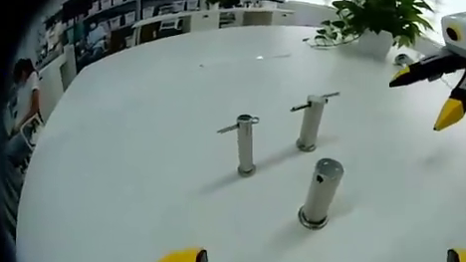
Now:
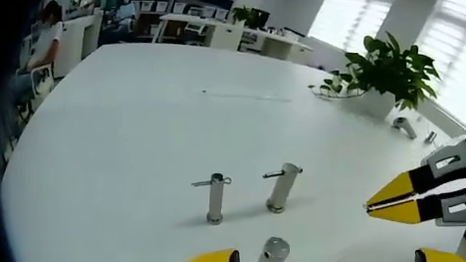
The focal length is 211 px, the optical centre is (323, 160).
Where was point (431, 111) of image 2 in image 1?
[428, 47]
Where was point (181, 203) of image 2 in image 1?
[207, 166]
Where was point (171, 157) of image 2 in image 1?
[185, 128]
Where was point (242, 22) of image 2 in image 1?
[216, 5]
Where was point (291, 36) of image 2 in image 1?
[269, 5]
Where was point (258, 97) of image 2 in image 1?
[256, 58]
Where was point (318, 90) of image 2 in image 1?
[313, 41]
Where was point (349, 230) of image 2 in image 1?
[384, 157]
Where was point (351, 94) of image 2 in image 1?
[347, 39]
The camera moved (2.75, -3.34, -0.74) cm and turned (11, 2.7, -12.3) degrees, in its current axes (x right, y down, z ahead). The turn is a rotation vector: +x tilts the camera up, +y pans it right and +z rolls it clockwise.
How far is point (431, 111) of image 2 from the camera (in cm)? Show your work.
Match in image 1: (428, 47)
Lens distortion: too large to triangulate
Estimated depth ≈ 216.0 cm
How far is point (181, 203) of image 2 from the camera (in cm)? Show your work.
Match in image 1: (207, 166)
Lens distortion: too large to triangulate
Estimated depth ≈ 19.9 cm
